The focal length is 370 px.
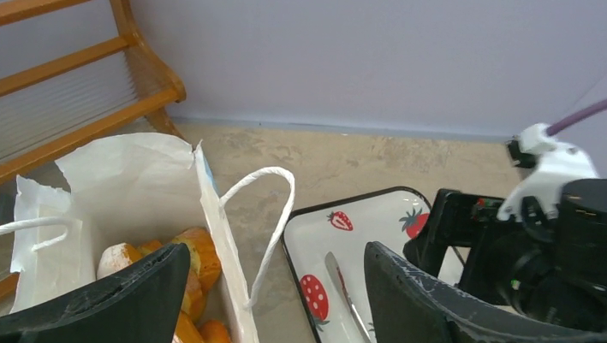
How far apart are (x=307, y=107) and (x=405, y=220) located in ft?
0.88

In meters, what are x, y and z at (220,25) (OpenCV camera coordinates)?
(-0.120, -0.211, 0.538)

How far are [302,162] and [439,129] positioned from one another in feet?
1.02

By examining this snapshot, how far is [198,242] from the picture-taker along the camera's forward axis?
1.325ft

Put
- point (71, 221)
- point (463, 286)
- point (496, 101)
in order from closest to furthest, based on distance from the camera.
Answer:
point (71, 221)
point (463, 286)
point (496, 101)

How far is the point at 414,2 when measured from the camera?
1.761 ft

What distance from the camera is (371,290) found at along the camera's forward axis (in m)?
0.13

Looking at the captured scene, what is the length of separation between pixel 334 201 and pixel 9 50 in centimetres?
51.6

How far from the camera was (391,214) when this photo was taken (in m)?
0.62

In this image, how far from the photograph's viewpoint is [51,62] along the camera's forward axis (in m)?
0.48

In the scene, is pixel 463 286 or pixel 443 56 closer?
pixel 463 286

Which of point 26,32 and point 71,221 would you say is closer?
point 71,221

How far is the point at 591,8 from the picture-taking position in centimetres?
57.1

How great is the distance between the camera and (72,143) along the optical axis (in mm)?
415

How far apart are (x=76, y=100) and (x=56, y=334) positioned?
1.603 feet

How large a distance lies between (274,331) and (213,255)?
15.6 cm

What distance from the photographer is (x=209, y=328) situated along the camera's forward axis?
415 mm

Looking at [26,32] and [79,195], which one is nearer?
[79,195]

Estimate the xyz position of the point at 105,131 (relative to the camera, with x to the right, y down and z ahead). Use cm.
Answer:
(-23.7, -4.8, 43.5)

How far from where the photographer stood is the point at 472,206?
0.32 metres

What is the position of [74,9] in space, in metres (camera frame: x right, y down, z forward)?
(-0.305, -0.214, 0.486)

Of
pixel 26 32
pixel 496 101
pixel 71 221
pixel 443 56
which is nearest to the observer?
pixel 71 221

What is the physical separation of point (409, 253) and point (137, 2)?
476 millimetres
